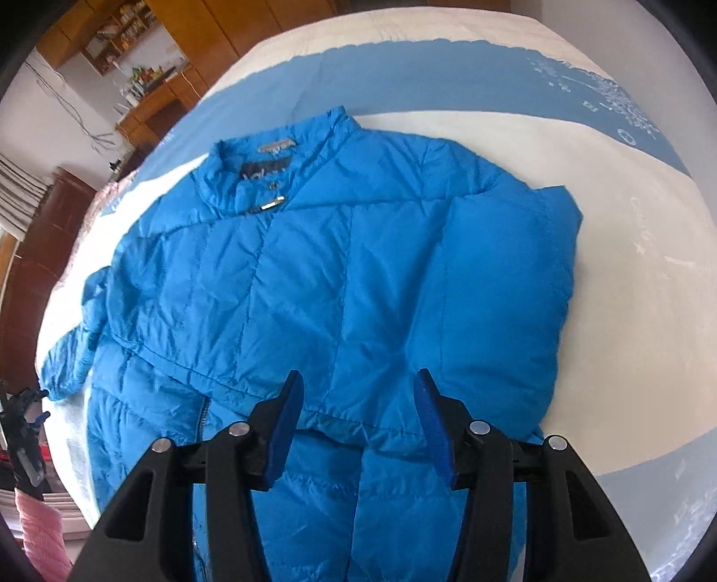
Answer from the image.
**I want to know how far point [423, 210] is from the camera. (in cm) Tell me briefly.**
Point [423, 210] appears at a camera distance of 17.5 cm.

**Order point [331, 404] and point [231, 286] by distance to the camera: which is closest? Use a full sentence.**
When point [331, 404] and point [231, 286] are compared by distance to the camera, the closer is point [331, 404].

**Is the camera more than 50 cm away from point [421, 140]? (Y/N)**
N.

**Does the camera see point [291, 427] at a greater distance than point [184, 215]? (Y/N)**
N.

